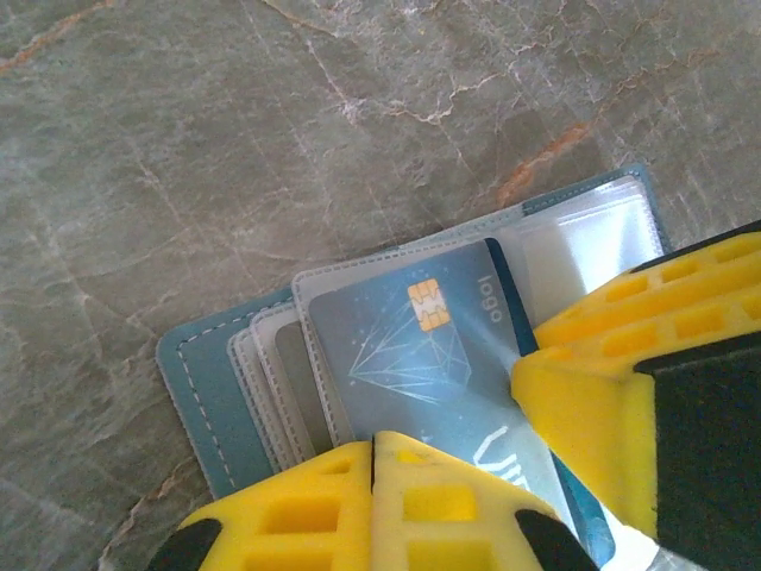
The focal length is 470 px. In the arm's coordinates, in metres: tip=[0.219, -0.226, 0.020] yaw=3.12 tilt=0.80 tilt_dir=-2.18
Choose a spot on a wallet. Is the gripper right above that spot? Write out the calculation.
Wallet: pixel (202, 381)
Spot straight below the gripper: (354, 451)
Offset right in the picture ~ -0.032 m
Offset up in the picture ~ 0.016 m
Picture right, in the arm's axes = (cos(yaw), sin(yaw)) = (cos(3.12), sin(3.12)) = (-1.000, 0.022)
Picture up, in the arm's axes = (-sin(yaw), cos(yaw)) = (-0.022, -1.000)
Move = offset right * picture right + offset up * picture up = -0.032 * (-1.000, 0.022) + 0.016 * (-0.022, -1.000) = (0.032, -0.017) m
Target = tip + move = (0.219, -0.226) + (0.032, -0.017) = (0.251, -0.243) m
Length of the move = sqrt(0.032**2 + (-0.017)**2) = 0.036 m
Lined up (within 0.02 m)? 0.036 >= 0.02, so no
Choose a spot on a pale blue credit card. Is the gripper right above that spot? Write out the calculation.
Pale blue credit card: pixel (404, 345)
Spot straight below the gripper: (354, 451)
Offset right in the picture ~ 0.010 m
Offset up in the picture ~ 0.023 m
Picture right, in the arm's axes = (cos(yaw), sin(yaw)) = (cos(3.12), sin(3.12)) = (-1.000, 0.022)
Picture up, in the arm's axes = (-sin(yaw), cos(yaw)) = (-0.022, -1.000)
Move = offset right * picture right + offset up * picture up = 0.010 * (-1.000, 0.022) + 0.023 * (-0.022, -1.000) = (-0.011, -0.023) m
Target = tip + move = (0.219, -0.226) + (-0.011, -0.023) = (0.208, -0.249) m
Length of the move = sqrt((-0.011)**2 + (-0.023)**2) = 0.025 m
Lined up (within 0.02 m)? 0.025 >= 0.02, so no
